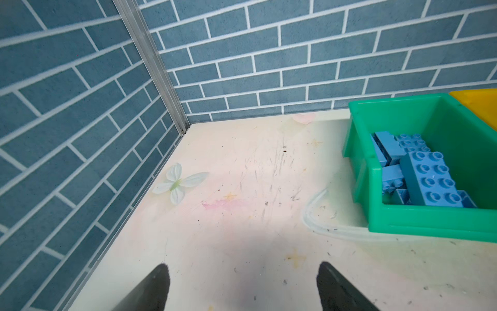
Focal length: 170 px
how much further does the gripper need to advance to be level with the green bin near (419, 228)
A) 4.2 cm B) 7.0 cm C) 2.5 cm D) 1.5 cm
B) 7.0 cm
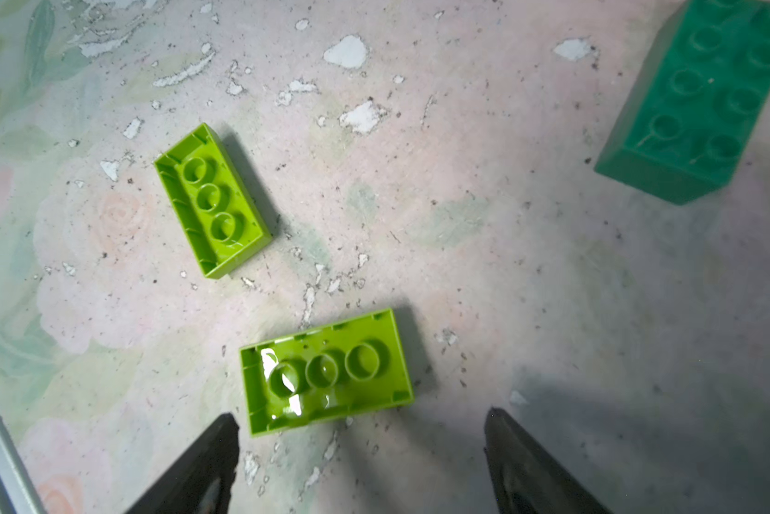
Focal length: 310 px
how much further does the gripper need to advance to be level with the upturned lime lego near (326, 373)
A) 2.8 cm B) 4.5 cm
A) 2.8 cm
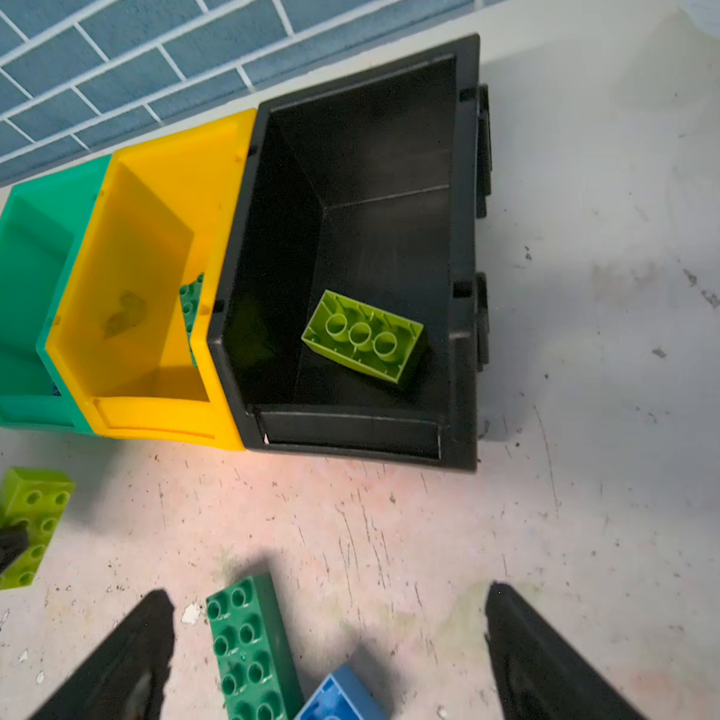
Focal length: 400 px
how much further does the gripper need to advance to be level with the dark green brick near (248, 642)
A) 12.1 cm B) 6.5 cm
B) 6.5 cm
